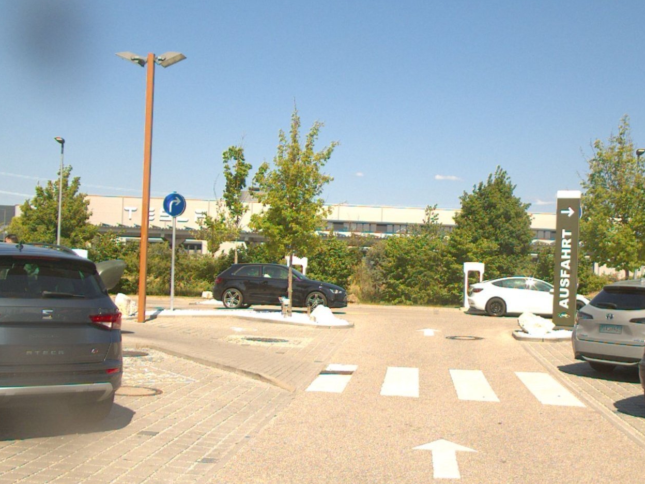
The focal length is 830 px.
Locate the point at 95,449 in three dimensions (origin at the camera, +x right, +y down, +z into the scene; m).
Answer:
(-1.88, 1.64, 6.93)

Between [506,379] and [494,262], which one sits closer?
[506,379]

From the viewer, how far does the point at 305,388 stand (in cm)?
1088

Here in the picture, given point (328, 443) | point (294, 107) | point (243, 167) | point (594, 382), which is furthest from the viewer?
point (243, 167)

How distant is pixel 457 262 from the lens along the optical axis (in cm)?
3469

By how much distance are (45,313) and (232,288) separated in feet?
62.1

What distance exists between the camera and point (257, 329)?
18.8 metres

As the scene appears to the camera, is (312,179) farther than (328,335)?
Yes

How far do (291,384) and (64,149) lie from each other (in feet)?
86.3

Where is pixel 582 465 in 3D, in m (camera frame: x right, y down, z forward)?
(2.09, 1.71, 6.58)

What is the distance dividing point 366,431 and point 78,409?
275 cm

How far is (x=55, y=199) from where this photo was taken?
135 ft

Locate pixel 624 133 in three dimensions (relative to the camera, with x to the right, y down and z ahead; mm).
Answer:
(7508, -2584, 20600)

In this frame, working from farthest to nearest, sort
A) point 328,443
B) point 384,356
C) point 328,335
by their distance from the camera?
point 328,335 → point 384,356 → point 328,443

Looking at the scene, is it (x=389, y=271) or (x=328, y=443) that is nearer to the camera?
(x=328, y=443)

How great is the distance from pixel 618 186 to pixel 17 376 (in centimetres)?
1730

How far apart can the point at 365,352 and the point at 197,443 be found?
786cm

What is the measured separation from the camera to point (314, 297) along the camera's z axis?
83.5ft

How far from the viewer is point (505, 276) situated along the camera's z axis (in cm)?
3016

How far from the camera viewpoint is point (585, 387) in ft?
36.2

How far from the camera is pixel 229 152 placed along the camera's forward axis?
34.3 m

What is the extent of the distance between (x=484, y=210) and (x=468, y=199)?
1.10 meters

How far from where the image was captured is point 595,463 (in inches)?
263
